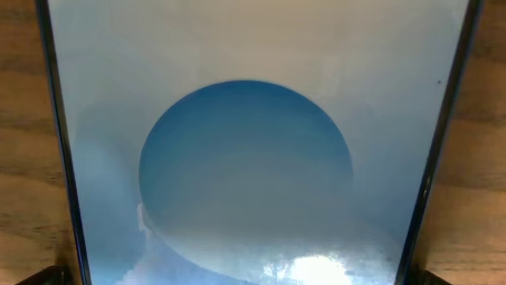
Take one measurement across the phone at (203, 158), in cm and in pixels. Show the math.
True span ≈ 7.4 cm
Edge pixels: (64, 158), (437, 158)
Span in the image = 437 - 64 = 373 px
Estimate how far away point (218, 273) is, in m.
0.083
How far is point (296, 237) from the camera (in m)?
0.078
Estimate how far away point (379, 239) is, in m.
0.079
